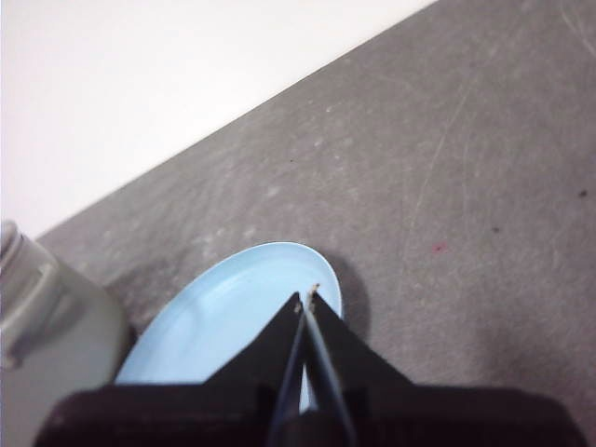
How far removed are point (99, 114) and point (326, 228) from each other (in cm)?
61.9

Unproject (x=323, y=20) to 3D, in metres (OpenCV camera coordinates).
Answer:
(0.030, -0.330, 0.688)

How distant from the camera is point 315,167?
1.535 ft

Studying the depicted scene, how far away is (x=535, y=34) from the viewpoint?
41.7 centimetres

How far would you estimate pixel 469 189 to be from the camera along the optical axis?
1.014 ft

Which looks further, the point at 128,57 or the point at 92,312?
the point at 128,57

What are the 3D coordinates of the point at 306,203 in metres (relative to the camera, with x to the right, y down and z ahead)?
(0.001, -0.019, 0.422)

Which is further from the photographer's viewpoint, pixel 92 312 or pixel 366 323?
pixel 92 312

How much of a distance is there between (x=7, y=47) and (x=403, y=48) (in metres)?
0.663

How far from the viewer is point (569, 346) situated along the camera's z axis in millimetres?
197

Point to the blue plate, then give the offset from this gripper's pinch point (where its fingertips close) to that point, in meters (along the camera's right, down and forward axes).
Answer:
(223, 321), offset (-0.069, 0.058, 0.219)

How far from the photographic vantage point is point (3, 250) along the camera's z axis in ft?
1.019

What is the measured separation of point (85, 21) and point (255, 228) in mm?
521

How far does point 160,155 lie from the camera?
2.773 feet

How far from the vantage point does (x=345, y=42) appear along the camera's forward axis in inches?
27.88

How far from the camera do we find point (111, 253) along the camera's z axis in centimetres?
62.2

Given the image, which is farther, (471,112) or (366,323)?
(471,112)

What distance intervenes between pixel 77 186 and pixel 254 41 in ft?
1.617
